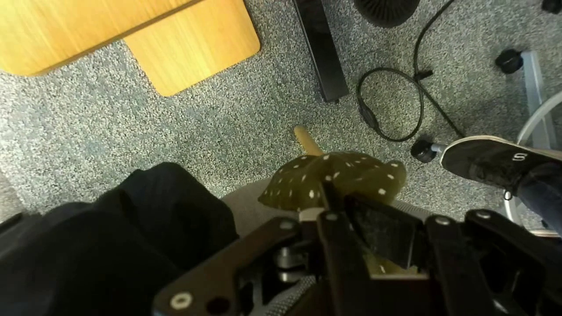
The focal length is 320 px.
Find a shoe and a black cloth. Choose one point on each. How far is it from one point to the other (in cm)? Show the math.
Shoe: pixel (484, 159), depth ≈ 81.1 cm
Black cloth: pixel (108, 248), depth ≈ 12.0 cm
Difference across the image ≈ 57.5 cm
Depth difference = 81.1 − 12.0 = 69.1 cm
Total distance = √(difference across the image² + depth difference²) = √(57.5² + 69.1²) = 89.9 cm
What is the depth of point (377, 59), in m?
0.980
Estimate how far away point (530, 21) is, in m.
1.056
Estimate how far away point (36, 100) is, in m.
0.832
